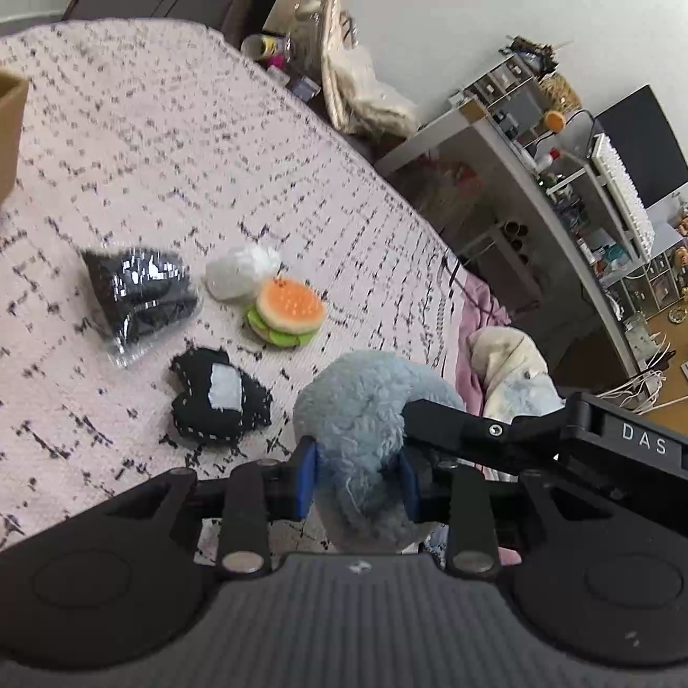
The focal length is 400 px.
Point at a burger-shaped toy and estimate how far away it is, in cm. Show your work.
Location: (287, 314)
Edge pixels: (257, 296), (316, 331)
Size in pixels = √((316 - 257)² + (331 - 296)²) = 69 px
Physical size ≈ 4.6 cm
Depth = focal length × physical size / size in pixels = 400 × 4.6 / 69 = 26.7 cm
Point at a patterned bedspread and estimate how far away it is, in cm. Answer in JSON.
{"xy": [155, 137], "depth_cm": 28.2}
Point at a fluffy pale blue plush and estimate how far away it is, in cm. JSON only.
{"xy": [352, 407], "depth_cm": 14.1}
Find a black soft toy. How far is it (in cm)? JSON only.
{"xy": [223, 402], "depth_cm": 19.4}
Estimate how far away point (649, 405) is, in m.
0.868
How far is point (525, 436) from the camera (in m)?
0.123
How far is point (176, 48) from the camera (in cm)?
38.2
